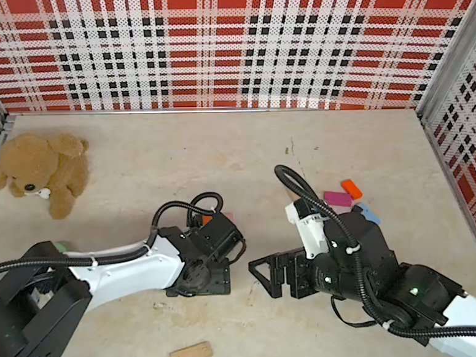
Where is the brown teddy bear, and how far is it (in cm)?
(54, 169), 95.7 cm
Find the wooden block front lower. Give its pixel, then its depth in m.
(190, 354), 0.830 m
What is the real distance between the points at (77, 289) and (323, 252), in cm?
39.7
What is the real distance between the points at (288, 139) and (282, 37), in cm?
26.1
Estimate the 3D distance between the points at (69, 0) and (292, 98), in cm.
64.5
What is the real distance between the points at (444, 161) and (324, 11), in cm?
51.7
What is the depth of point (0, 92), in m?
1.214
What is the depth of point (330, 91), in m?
1.249
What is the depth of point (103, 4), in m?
1.025
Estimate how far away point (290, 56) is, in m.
1.159
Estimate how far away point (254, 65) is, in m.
1.181
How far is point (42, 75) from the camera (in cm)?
118.3
